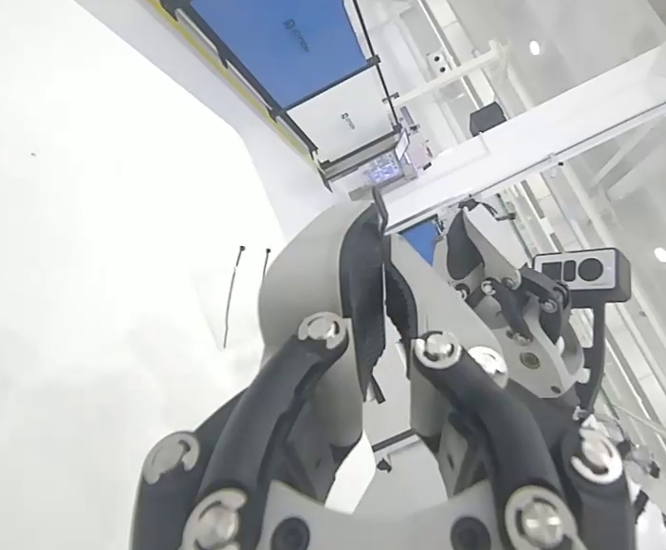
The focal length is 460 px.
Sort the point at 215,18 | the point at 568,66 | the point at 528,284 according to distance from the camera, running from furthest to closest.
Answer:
the point at 568,66 > the point at 215,18 > the point at 528,284

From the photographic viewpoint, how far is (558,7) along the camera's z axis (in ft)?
11.234

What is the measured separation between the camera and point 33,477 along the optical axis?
9.22 inches

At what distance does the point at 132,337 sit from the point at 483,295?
252mm

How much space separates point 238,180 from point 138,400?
0.401m

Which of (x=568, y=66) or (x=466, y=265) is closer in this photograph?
(x=466, y=265)

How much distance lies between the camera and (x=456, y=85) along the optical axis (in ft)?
15.487

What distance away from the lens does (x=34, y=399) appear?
252mm

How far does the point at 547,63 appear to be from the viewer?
3918 millimetres

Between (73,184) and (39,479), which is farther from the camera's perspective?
(73,184)

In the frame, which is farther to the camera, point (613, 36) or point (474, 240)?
point (613, 36)

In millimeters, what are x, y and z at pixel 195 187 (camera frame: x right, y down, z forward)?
(-160, -103, 525)

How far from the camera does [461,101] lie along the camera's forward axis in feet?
15.472

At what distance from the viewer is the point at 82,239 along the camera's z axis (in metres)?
0.330

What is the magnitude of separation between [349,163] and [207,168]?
389.0 centimetres

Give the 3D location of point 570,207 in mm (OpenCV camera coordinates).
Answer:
(2662, -744, 4641)

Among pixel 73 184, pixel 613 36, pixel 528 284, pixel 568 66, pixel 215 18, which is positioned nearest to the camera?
pixel 528 284

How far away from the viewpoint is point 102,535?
255 millimetres

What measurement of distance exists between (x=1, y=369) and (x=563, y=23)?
4503 mm

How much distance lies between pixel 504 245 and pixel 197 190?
0.397m

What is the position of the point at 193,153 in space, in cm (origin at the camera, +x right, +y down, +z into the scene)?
(-17.5, -15.2, 55.5)

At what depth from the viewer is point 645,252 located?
3.949 meters

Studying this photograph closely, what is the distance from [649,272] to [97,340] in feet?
16.217
